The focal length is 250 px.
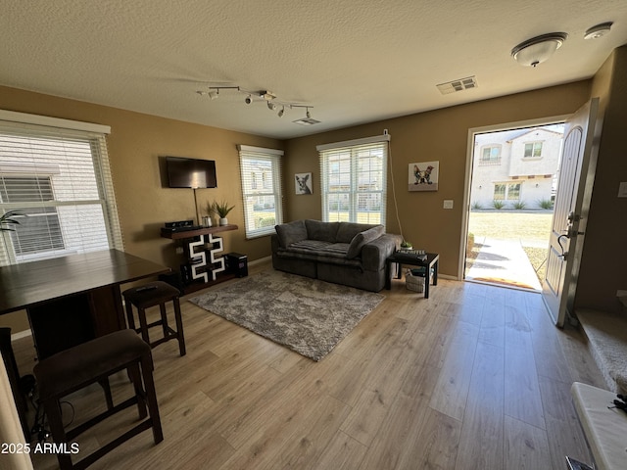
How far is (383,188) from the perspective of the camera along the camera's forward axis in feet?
14.2

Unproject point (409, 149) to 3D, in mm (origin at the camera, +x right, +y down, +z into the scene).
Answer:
(1516, -1347, 3961)

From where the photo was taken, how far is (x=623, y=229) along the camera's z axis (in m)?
2.32

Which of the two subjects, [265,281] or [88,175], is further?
[265,281]

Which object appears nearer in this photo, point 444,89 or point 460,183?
point 444,89

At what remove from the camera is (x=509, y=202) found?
974 cm

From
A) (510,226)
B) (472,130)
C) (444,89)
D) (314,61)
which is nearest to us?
(314,61)

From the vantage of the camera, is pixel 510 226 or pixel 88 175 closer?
pixel 88 175

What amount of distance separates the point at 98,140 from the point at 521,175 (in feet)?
39.9

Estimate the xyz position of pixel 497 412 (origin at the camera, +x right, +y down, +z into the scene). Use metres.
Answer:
(1.17, 1.14, 1.61)

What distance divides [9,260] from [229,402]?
9.42 ft

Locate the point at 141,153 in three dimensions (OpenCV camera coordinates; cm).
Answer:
(-235, -112, 344)

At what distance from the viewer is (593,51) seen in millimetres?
2150

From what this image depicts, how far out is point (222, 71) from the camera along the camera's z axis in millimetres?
2312

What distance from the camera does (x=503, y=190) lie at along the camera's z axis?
9.87 meters

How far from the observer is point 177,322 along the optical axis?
2.21m

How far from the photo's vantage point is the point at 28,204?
8.81 ft

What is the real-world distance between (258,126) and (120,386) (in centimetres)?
389

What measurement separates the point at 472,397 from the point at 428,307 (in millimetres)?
1311

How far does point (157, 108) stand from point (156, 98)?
1.33ft

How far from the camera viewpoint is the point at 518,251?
5.05 metres

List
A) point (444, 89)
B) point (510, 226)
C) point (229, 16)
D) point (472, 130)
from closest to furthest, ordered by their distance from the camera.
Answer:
point (229, 16) → point (444, 89) → point (472, 130) → point (510, 226)

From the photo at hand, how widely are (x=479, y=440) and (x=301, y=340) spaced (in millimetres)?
1464
